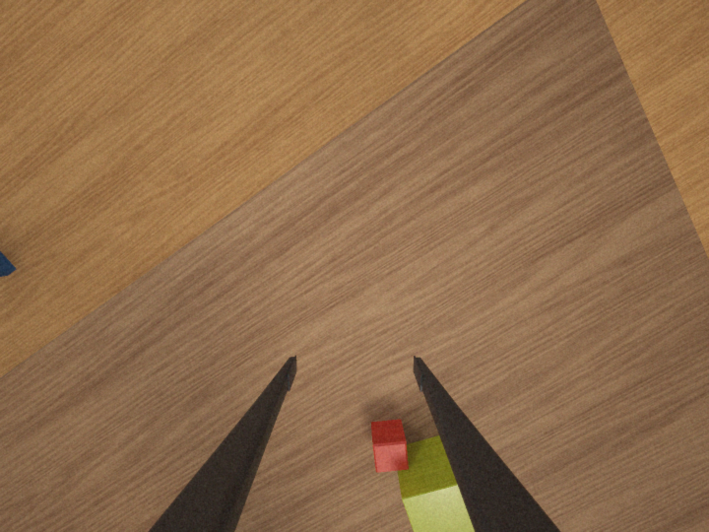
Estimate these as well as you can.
Q: What's the z-distance of the block at (x=432, y=490) from the camera?
A: 9 inches B: 14 inches
A: A: 9 inches
Q: The spot at (x=66, y=3) — depth?
A: 18 inches B: 9 inches C: 72 inches D: 36 inches
A: D: 36 inches
Q: What's the range from the camera to the spot at (x=243, y=181)?
A: 40 inches B: 21 inches C: 76 inches D: 143 inches
A: A: 40 inches
Q: How far does the camera sit from the spot at (x=144, y=20)?
A: 36 inches B: 75 inches C: 155 inches
A: A: 36 inches
Q: Need depth of the spot at (x=547, y=382) from the camera.
A: 19 inches B: 3 inches C: 5 inches D: 10 inches
A: D: 10 inches
Q: I'm wondering how far the spot at (x=547, y=382) is from the block at (x=432, y=490).
A: 6 inches B: 11 inches
A: A: 6 inches
